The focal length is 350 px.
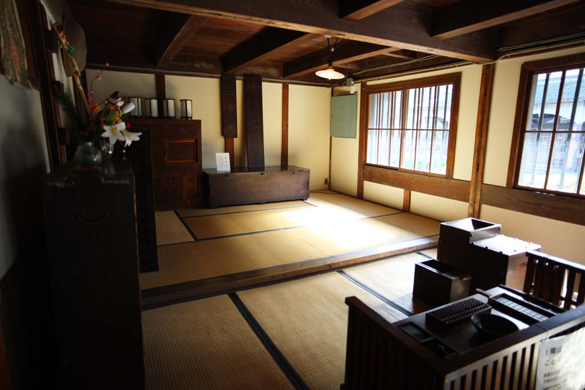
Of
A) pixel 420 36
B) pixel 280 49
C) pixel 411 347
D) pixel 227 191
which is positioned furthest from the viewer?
pixel 227 191

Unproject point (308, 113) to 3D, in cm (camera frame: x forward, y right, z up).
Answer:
(659, 29, 153)

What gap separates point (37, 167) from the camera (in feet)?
5.84

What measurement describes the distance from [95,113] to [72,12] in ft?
7.79

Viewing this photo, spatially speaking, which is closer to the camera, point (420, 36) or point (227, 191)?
point (420, 36)

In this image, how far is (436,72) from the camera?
4.65 m

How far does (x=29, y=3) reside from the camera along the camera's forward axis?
1.82 metres

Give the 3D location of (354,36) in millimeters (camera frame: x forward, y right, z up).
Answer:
(2938, 519, 1330)

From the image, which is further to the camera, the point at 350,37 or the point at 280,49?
the point at 280,49

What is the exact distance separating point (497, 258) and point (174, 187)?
13.9 feet

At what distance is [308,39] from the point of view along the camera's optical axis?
4.11 meters

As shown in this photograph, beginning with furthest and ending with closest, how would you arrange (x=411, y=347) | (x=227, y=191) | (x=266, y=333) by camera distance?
(x=227, y=191) > (x=266, y=333) > (x=411, y=347)

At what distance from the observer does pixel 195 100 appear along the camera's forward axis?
18.3ft

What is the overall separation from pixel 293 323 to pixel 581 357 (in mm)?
1525

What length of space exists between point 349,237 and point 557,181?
2150mm

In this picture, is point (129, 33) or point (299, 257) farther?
point (129, 33)

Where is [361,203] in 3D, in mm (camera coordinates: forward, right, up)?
(5828, 1144, -142)

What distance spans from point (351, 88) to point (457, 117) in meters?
2.12

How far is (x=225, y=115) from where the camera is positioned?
575cm

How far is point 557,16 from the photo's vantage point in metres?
3.26

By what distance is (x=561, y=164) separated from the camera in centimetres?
344

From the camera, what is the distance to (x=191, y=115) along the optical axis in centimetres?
530

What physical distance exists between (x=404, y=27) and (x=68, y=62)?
108 inches
